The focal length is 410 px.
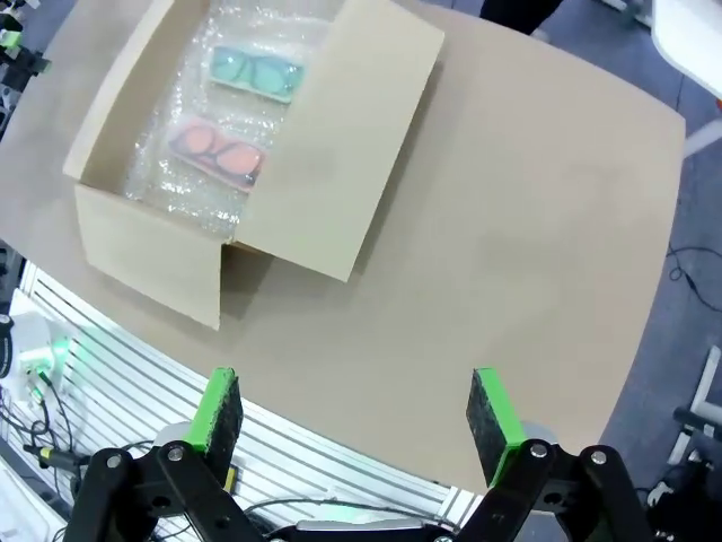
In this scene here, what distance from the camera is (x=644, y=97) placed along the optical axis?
0.447 metres

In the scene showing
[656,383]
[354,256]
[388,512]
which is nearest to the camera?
[354,256]

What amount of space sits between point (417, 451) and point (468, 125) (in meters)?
0.405

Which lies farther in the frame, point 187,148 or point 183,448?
point 187,148

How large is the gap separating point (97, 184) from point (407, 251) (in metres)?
0.422

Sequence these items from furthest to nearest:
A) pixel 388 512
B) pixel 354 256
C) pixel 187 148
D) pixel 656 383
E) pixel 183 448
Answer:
pixel 656 383 > pixel 388 512 > pixel 187 148 > pixel 354 256 > pixel 183 448

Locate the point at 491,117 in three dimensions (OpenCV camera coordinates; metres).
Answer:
(0.164, -0.203, 0.472)

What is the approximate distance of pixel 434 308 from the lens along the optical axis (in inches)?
18.42

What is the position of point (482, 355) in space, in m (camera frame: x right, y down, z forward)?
(0.141, 0.089, 0.458)

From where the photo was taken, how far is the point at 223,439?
4.60 inches

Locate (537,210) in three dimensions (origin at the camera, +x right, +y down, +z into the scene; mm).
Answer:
(213, -82, 459)

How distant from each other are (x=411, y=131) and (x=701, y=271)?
145.0 centimetres

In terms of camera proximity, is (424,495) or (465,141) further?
(424,495)

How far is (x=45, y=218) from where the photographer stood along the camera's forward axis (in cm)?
55.4

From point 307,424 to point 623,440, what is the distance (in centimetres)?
131.4

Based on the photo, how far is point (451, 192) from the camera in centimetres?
47.3

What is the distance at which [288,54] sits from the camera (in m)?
0.502

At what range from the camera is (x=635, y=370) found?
3.966 feet

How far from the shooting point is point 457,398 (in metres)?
0.459

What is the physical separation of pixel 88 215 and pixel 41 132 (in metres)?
0.351

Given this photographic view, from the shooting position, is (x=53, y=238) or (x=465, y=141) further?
(x=53, y=238)

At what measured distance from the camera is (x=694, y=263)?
1200 millimetres

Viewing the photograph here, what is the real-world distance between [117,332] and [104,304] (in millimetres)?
185
